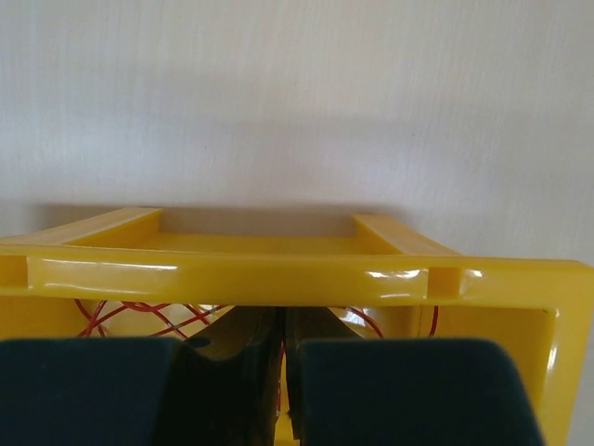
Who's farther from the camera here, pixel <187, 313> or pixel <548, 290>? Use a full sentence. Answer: Of pixel <187, 313> and pixel <548, 290>, the one with the larger depth is pixel <187, 313>.
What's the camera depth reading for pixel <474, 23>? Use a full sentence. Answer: Relative to the camera, pixel <474, 23> sits at a depth of 152 mm.
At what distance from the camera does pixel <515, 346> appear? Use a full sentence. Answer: Pixel <515, 346> appears at a camera distance of 93 mm.
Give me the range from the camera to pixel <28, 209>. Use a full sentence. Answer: By my estimate, pixel <28, 209> is 153 mm from the camera.
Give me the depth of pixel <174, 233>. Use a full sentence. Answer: The distance between the lens and pixel <174, 233> is 158 mm.
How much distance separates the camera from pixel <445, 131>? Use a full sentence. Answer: From where the picture was taken, pixel <445, 131> is about 159 mm away.
